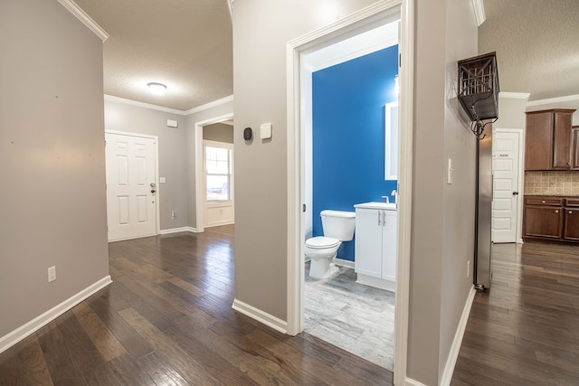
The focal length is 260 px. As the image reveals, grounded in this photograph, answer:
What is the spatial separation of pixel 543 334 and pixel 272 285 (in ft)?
6.44

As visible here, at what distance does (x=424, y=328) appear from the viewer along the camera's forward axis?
4.25 ft

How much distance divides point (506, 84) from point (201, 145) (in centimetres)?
561

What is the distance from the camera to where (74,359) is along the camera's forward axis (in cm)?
160

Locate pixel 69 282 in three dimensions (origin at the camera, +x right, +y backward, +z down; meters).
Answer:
(-1.92, -2.30, 0.78)

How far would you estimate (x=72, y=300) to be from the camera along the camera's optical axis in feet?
7.57

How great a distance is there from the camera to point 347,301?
2395 mm

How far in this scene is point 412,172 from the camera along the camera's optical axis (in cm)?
130

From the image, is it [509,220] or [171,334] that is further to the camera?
[509,220]

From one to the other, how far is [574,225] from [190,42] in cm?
660

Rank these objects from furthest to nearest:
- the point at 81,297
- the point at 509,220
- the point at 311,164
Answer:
the point at 509,220 → the point at 311,164 → the point at 81,297

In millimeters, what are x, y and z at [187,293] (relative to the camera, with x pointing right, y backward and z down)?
(-989, -2561, 976)

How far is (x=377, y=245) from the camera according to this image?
2.70 metres

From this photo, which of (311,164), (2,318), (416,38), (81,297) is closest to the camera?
(416,38)

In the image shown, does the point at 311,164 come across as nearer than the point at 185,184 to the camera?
Yes

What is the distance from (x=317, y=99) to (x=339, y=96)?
0.35m

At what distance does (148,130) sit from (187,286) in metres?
3.72

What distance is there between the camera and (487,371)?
150cm

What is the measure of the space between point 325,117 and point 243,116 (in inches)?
68.0

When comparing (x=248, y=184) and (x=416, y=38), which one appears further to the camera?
(x=248, y=184)

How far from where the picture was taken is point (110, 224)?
15.5 ft

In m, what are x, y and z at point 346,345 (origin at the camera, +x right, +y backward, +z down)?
(0.38, -1.72, 1.00)

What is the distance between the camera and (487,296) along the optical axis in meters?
2.52
